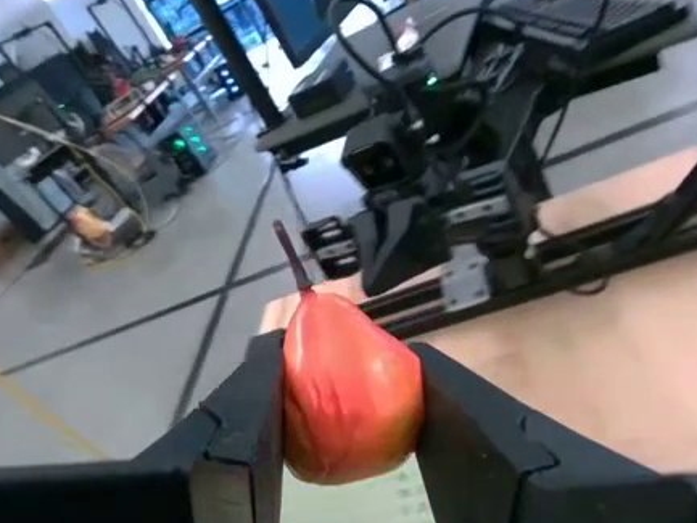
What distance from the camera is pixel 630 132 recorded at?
2375mm

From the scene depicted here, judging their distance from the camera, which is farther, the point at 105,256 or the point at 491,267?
the point at 105,256

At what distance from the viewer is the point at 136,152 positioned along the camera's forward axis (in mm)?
5105

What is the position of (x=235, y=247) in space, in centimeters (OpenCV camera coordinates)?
(-75.0, -9.5, 339.5)

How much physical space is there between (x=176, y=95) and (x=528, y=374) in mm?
5724

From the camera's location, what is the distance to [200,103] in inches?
222.71

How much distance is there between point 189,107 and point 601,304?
18.567 feet

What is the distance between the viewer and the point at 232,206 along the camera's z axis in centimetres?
404.2

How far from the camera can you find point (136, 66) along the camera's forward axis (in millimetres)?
5403

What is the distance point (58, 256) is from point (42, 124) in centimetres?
139.9

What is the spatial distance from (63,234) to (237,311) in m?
4.009

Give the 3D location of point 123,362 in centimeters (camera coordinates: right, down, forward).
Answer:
(-131.3, 59.0, 290.8)

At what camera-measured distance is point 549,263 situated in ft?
2.066

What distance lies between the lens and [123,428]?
240.1 centimetres

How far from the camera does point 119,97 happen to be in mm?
5200

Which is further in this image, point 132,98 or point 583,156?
point 132,98

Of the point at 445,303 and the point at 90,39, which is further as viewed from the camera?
the point at 90,39

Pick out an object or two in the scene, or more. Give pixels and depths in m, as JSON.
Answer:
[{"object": "orange-red fruit", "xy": [343, 403], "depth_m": 0.087}]
